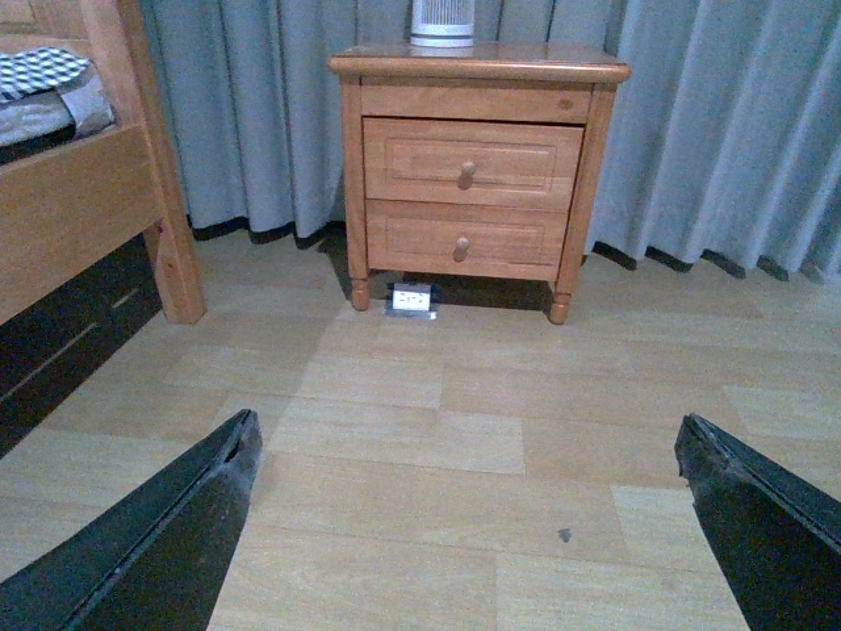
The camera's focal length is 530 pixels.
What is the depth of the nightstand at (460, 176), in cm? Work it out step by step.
Actual size ≈ 44.3 cm
Endpoints: (344, 169), (596, 186)
Apparent size = sqrt((596 - 344)^2 + (186 - 169)^2) = 253 px
Distance from the camera = focal length * actual size / apparent size = 530 * 44.3 / 253 = 92.8 cm
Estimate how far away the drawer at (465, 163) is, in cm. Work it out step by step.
Actual size ≈ 36.9 cm
Endpoints: (365, 158), (576, 169)
Apparent size = sqrt((576 - 365)^2 + (169 - 158)^2) = 211 px
Distance from the camera = focal length * actual size / apparent size = 530 * 36.9 / 211 = 92.7 cm
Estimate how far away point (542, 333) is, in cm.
108.6
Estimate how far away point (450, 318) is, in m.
1.118
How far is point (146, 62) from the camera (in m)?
0.813
